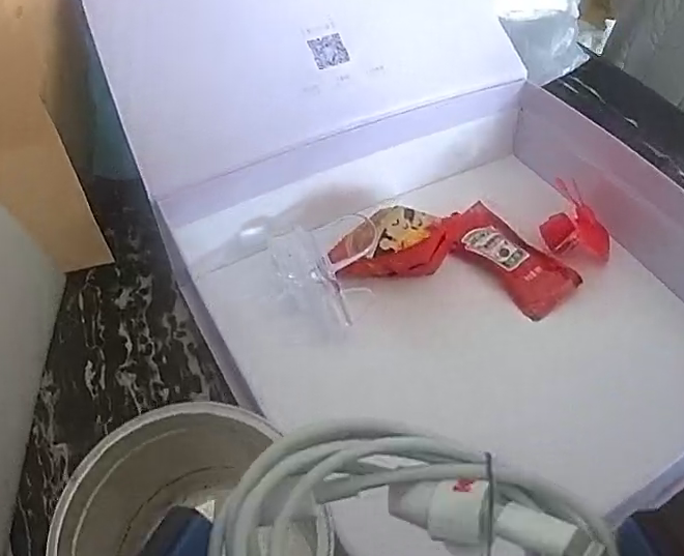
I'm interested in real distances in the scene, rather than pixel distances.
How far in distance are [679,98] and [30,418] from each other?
0.589 meters

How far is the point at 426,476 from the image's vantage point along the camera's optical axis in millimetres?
115

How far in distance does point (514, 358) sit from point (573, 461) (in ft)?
0.186

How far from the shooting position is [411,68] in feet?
1.090

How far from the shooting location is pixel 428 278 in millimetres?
318

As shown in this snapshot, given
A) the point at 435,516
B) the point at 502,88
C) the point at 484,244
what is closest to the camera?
the point at 435,516

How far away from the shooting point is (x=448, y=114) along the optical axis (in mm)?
342

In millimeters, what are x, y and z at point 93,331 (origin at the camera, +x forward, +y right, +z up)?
(315, -130, -26)

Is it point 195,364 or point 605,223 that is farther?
point 605,223

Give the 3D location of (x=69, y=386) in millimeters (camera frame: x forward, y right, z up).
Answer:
(291, -135, -50)

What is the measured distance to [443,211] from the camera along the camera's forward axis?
35.4 cm

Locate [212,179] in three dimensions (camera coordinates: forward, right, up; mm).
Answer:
(298, -62, 47)

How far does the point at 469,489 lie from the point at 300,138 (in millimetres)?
231

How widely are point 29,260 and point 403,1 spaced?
24.8 cm

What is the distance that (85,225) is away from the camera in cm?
32.3

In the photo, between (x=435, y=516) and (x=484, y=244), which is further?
(x=484, y=244)

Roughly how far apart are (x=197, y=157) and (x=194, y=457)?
5.64 inches

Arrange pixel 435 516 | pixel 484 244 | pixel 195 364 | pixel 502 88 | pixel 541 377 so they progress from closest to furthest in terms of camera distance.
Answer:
pixel 435 516 < pixel 541 377 < pixel 195 364 < pixel 484 244 < pixel 502 88

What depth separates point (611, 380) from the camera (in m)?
0.269

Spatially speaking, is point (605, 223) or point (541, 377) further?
point (605, 223)

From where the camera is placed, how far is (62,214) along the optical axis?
1.034ft

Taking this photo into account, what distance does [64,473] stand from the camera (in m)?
0.258

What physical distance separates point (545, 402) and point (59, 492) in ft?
0.723
